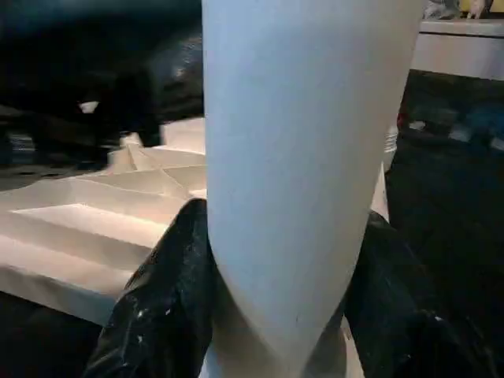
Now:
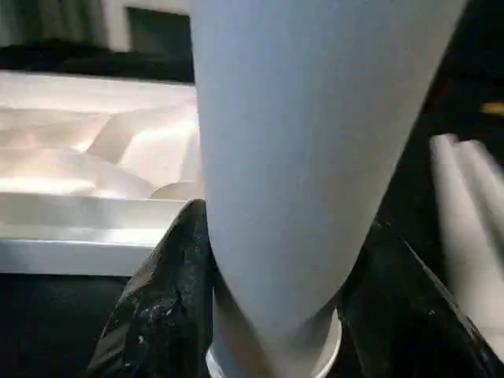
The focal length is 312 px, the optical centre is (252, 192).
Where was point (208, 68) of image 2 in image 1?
moved
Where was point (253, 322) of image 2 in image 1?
moved
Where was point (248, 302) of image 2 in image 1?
moved
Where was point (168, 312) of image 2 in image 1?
on the gripper
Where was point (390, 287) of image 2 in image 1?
on the gripper
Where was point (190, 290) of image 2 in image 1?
on the gripper
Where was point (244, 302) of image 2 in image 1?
moved
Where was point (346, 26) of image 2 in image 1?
out of view
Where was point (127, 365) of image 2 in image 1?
on the gripper
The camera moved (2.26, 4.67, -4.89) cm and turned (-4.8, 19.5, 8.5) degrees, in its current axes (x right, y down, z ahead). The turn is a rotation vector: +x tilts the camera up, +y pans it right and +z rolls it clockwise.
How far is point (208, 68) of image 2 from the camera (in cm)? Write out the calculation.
Same point in image 1: it moved, so can't triangulate
Depth by eye ≈ 4.8 cm
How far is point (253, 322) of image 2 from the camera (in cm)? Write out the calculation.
Same point in image 1: it moved, so can't triangulate
Depth by eye ≈ 7.8 cm
